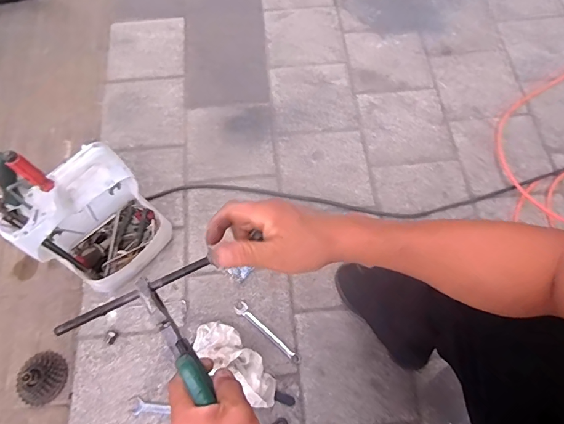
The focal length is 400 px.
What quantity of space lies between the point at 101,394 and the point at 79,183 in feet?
1.55

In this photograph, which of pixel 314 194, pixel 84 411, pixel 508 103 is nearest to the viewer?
pixel 84 411

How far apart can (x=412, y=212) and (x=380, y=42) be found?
58.8 cm

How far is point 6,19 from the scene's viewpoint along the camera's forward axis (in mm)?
1300

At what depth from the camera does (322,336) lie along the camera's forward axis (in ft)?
3.03

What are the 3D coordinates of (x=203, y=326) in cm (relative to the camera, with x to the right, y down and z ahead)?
(-17.8, 25.9, 91.0)

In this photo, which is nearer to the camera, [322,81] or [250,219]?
[250,219]

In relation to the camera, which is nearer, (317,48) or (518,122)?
(518,122)

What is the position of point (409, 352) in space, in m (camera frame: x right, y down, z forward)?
(0.238, 0.264, 0.753)

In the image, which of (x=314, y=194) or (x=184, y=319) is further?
(x=314, y=194)

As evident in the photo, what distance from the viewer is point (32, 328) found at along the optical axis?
3.029 feet

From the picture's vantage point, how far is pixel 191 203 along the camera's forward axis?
1065 millimetres

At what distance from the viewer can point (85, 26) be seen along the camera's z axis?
1.30 metres

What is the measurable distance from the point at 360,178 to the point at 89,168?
0.67 metres

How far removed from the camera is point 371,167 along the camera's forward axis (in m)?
1.11

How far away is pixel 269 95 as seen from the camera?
3.970ft

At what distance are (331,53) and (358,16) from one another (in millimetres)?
193

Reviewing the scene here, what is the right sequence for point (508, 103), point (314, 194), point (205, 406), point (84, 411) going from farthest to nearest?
point (508, 103) > point (314, 194) > point (84, 411) > point (205, 406)

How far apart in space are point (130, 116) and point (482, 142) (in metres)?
1.02

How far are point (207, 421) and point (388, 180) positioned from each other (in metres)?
0.85

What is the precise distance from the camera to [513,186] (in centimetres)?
105.9

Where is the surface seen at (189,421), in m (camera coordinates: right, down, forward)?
(-0.087, 0.198, 0.379)

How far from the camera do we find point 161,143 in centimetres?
113.1
